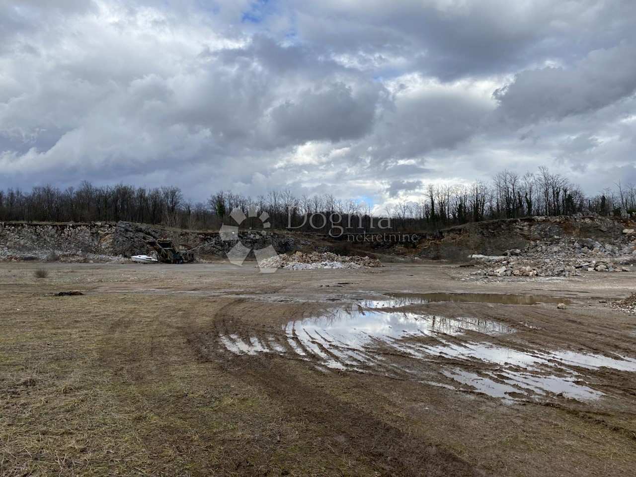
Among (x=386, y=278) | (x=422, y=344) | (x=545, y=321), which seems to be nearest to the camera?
(x=422, y=344)

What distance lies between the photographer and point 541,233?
5106cm

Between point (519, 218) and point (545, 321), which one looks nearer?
point (545, 321)

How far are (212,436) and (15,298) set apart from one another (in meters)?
12.9

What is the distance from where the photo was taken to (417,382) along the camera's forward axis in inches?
222

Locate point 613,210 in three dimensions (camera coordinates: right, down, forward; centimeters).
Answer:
(4507, -420, 5928)

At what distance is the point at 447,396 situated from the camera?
5109 millimetres

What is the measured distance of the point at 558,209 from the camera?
68.4 metres

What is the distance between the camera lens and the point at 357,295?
16.3 meters

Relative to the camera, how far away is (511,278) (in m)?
23.6

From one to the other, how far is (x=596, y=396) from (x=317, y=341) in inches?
188

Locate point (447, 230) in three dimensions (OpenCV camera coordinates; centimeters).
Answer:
(1868, -111, 5594)

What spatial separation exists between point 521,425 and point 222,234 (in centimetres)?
5403

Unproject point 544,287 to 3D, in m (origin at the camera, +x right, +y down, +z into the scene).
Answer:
(11.06, 2.39, 18.97)

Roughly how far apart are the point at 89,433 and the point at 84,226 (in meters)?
52.0

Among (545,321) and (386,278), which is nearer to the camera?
(545,321)

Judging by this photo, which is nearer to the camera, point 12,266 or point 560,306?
point 560,306

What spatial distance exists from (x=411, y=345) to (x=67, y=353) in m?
6.26

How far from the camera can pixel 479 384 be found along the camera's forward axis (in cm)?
555

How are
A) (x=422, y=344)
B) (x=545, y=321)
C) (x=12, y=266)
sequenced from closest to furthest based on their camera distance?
1. (x=422, y=344)
2. (x=545, y=321)
3. (x=12, y=266)

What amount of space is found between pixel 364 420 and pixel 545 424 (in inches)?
78.6

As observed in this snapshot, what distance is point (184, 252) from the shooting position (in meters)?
40.6

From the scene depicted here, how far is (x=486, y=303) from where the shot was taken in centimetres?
1364
